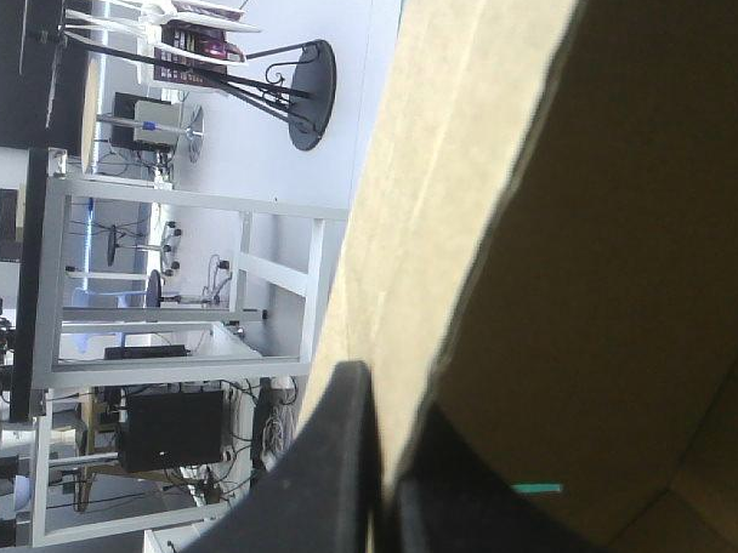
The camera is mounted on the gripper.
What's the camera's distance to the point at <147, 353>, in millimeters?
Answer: 3627mm
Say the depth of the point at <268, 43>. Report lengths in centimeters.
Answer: 333.8cm
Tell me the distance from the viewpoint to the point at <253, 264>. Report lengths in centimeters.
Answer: 321.8cm
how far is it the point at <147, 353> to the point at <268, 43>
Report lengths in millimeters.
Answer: 1952mm
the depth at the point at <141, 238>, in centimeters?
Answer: 531.1cm
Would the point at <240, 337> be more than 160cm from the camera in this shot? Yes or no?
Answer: Yes
